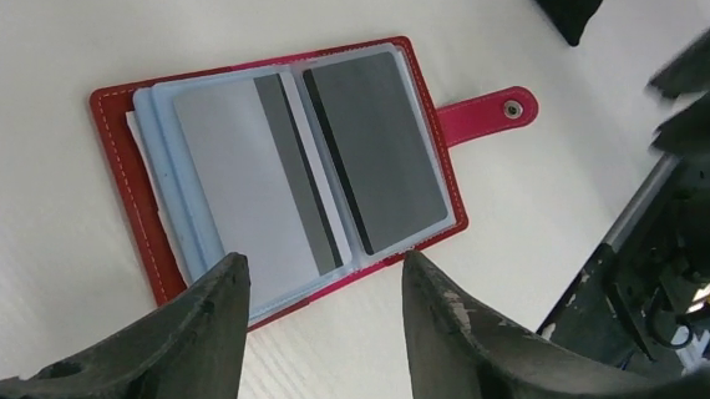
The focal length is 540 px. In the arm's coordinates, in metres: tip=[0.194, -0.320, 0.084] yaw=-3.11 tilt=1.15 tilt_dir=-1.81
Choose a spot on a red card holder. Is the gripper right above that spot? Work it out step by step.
Red card holder: at (492, 114)
Spot straight below the gripper: (228, 277)
Gap right in the image ≈ 0.135 m
Gap up in the image ≈ 0.085 m
Image right, in the arm's axes = (cos(yaw), sin(yaw)) = (cos(-3.11), sin(-3.11)) = (-1.000, -0.032)
Image up, in the arm's axes = (-sin(yaw), cos(yaw)) = (0.032, -1.000)
Move = gap right × image right + gap up × image up = 0.135 × (-1.000, -0.032) + 0.085 × (0.032, -1.000) = (-0.132, -0.089) m
Goal = tip + move = (0.194, -0.320) + (-0.132, -0.089) = (0.062, -0.409) m
Length of the move = √((-0.132)² + (-0.089)²) = 0.159 m
Lined up (within 0.02 m)? 0.159 ≥ 0.02, so no
